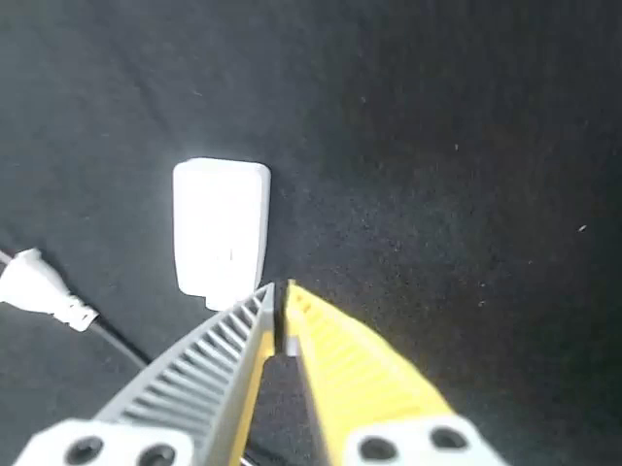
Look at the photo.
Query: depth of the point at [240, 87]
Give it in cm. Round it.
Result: Maybe 15 cm.
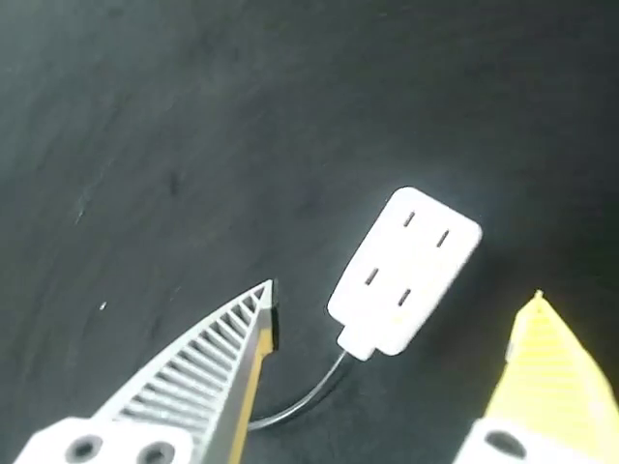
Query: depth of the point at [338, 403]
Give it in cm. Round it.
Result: Maybe 16 cm.
